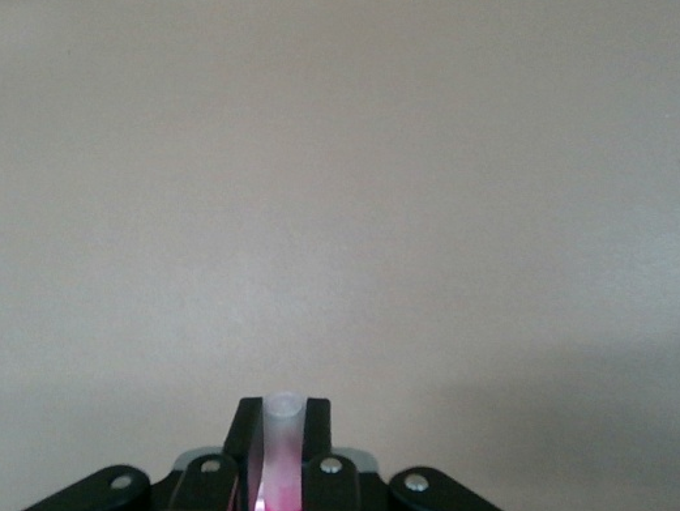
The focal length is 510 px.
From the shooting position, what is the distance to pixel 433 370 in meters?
0.35

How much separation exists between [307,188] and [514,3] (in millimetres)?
207

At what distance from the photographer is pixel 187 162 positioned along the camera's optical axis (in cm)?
40.6

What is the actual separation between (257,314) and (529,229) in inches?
8.06

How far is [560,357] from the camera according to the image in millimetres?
343

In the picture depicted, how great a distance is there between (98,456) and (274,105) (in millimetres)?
310

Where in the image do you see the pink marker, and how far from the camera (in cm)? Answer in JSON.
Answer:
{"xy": [279, 489], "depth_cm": 15.5}

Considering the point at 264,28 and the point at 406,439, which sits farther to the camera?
the point at 264,28

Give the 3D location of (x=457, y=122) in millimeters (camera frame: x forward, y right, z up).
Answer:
(376, 86, 98)

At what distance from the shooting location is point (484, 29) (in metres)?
0.38

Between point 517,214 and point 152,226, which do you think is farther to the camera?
point 152,226

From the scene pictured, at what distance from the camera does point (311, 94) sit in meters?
0.40

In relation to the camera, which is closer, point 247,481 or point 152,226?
point 247,481

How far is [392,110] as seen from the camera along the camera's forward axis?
1.263 ft

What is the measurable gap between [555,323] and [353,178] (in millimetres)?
174

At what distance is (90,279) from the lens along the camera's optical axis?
1.333ft

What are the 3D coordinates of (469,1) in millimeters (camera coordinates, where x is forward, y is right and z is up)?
(387, 97, 192)

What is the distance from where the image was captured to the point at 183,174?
15.97 inches
